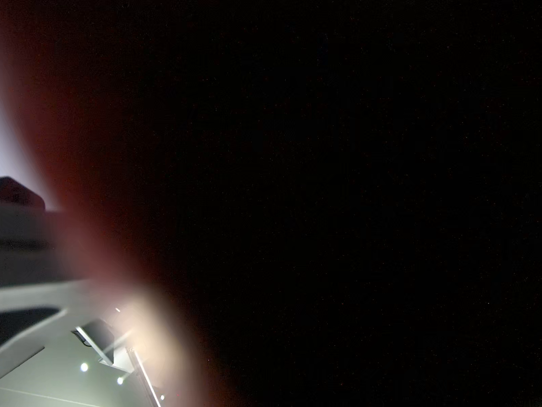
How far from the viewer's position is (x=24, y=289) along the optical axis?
3.9 cm

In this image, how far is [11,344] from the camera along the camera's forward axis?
0.055 m

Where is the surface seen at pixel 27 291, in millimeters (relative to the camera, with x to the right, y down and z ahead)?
(-41, 14, 40)

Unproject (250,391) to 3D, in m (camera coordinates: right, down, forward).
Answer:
(-0.004, 0.034, 0.046)

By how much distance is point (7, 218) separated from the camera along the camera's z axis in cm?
4.3

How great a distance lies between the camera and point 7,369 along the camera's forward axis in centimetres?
6.1

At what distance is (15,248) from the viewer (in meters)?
0.040

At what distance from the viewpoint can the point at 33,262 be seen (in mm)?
40

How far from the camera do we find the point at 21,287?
39 millimetres

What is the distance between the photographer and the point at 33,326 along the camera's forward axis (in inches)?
2.11

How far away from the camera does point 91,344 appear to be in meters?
0.811
